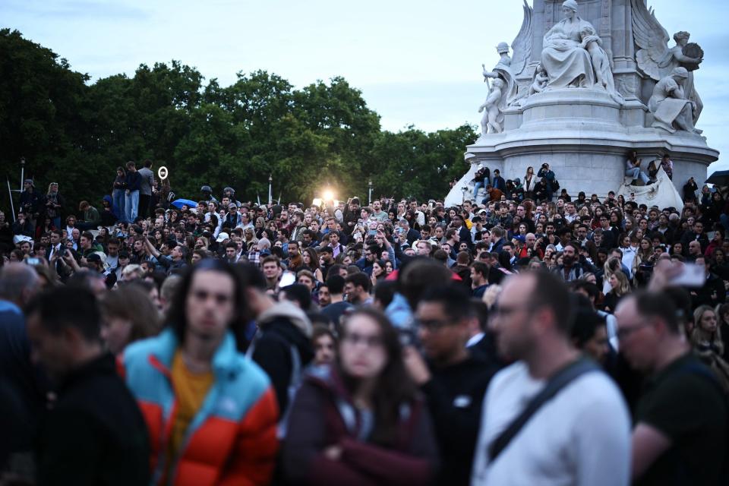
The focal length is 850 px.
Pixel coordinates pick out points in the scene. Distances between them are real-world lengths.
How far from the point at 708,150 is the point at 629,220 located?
1201cm

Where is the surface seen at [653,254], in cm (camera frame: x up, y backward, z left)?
(-21, -1502, -510)

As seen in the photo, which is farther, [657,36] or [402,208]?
[657,36]

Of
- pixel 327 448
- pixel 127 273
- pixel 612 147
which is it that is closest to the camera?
pixel 327 448

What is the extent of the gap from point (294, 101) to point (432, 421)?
6091cm

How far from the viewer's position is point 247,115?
2414 inches

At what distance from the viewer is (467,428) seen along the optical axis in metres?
3.95

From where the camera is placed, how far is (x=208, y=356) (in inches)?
151

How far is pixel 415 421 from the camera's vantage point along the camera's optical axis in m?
3.54

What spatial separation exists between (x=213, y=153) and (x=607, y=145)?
32507 millimetres

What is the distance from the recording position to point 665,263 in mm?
6840

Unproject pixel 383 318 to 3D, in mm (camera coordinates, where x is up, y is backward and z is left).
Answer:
(-329, -3703, -84)

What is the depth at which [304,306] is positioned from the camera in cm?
621

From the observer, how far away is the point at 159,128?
5616 cm

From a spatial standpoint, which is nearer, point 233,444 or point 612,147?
point 233,444

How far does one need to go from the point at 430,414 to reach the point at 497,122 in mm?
28156

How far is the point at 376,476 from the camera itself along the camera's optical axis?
3.38 m

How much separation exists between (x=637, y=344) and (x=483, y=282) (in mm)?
5868

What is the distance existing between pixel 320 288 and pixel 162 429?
6.39 meters

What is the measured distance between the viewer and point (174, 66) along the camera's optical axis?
59312 mm

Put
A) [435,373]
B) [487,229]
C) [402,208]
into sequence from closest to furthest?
[435,373], [487,229], [402,208]

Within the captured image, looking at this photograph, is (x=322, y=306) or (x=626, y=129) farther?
(x=626, y=129)

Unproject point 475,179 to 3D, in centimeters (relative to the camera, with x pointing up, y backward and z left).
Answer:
(206, -2769, -362)
